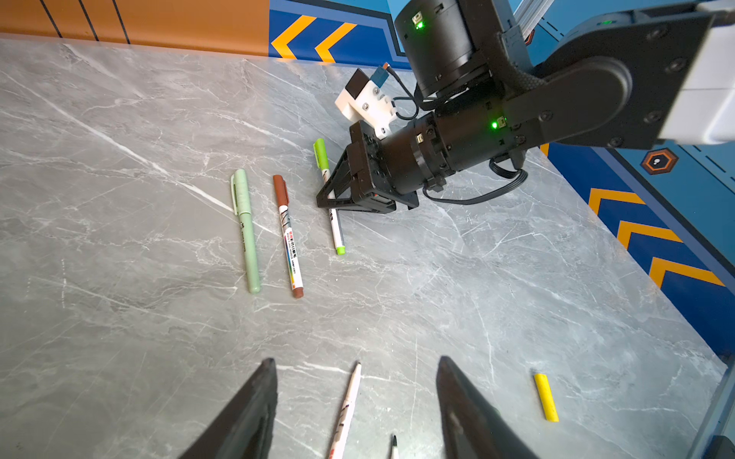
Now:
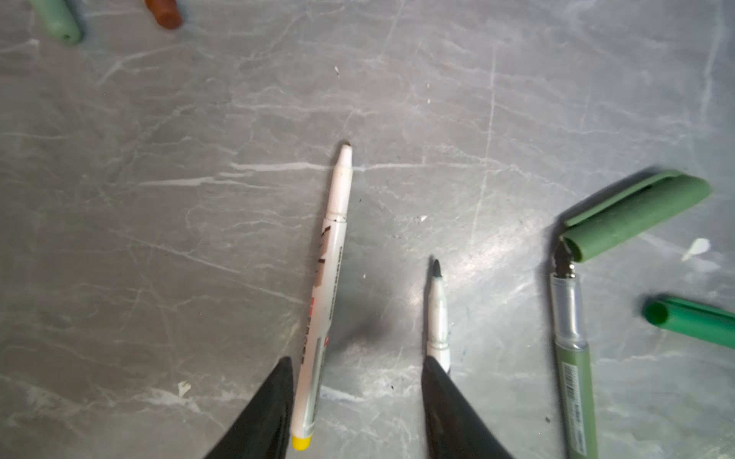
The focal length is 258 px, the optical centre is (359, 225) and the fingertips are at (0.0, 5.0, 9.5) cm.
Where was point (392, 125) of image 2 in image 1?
[377, 358]
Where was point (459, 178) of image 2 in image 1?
[404, 390]
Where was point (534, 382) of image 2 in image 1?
out of view
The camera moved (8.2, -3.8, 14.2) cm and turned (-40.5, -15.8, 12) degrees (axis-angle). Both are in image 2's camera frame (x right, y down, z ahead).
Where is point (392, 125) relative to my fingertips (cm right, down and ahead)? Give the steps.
In image 1: (377, 358)
Lens distortion: small
With the camera's turn undone = (377, 358) rotated by (40.5, 15.8, -12) degrees = (457, 152)
Shift in x = 457 - 392 = 65 px
Pixels from centre = 457 - 359 = 98 px
Depth = (focal length × move right - pixels from centre × move ahead) / shift = (258 × 8.2 - 98 × 14.2) / 65 = (2115.6 - 1391.6) / 65 = 724 / 65 = 11.1 cm
Right of the camera ≈ 1.4 cm
Down from the camera ≈ -4.1 cm
From the fingertips = (right, down, depth) - fingertips = (1.4, -4.1, 11.1) - (0.0, 5.0, 9.5) = (1.4, -9.1, 1.6) cm
Between the fingers? no
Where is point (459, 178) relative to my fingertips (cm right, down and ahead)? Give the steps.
In image 1: (404, 390)
Lens distortion: small
With the camera's turn undone = (404, 390) rotated by (40.5, 15.8, -12) degrees = (486, 175)
Shift in x = 486 - 459 = 27 px
Pixels from centre = 486 - 359 = 127 px
Depth = (focal length × move right - pixels from centre × move ahead) / shift = (258 × 8.2 - 127 × 14.2) / 27 = (2115.6 - 1803.4) / 27 = 312.2 / 27 = 11.6 cm
Right of the camera ≈ 4.5 cm
Down from the camera ≈ -1.9 cm
From the fingertips = (right, down, depth) - fingertips = (4.5, -1.9, 11.6) - (0.0, 5.0, 9.5) = (4.5, -6.9, 2.1) cm
Between the fingers? no
